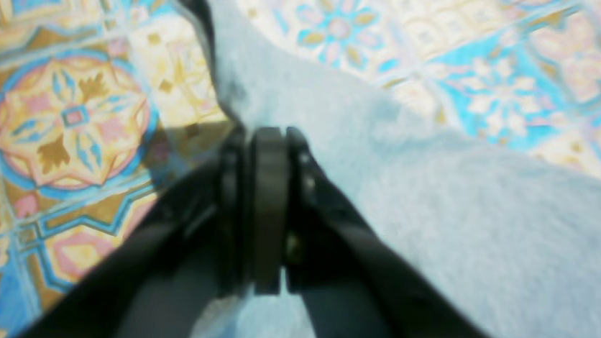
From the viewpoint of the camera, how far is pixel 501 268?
0.758 feet

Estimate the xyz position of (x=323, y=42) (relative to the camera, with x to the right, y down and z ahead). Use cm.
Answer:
(1.5, -8.5, 26.7)

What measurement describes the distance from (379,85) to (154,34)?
0.147m

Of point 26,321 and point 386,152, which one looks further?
point 386,152

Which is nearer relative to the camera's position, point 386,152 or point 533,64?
point 386,152

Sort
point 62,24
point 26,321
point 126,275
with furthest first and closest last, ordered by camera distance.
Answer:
point 62,24, point 26,321, point 126,275

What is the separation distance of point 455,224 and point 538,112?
124 mm

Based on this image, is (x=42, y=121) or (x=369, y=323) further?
(x=42, y=121)

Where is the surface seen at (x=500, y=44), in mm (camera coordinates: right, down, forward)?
(148, -93, 308)

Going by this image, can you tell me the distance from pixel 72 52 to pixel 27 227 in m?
0.104

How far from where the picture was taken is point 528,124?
288 millimetres

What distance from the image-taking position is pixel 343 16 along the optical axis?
27.8 cm

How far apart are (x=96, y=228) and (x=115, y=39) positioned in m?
0.115

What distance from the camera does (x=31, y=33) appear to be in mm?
215

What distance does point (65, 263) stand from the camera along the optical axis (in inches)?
7.14

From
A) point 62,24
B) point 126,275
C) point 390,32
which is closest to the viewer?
point 126,275

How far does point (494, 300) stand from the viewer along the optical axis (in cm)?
22.6

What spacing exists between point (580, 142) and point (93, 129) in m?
0.322

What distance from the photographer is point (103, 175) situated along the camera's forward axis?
0.200 m

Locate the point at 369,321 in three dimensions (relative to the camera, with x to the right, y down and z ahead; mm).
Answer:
(11, 26, 67)

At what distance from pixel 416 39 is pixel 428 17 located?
0.078 feet

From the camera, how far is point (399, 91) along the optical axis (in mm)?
269

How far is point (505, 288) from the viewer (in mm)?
229
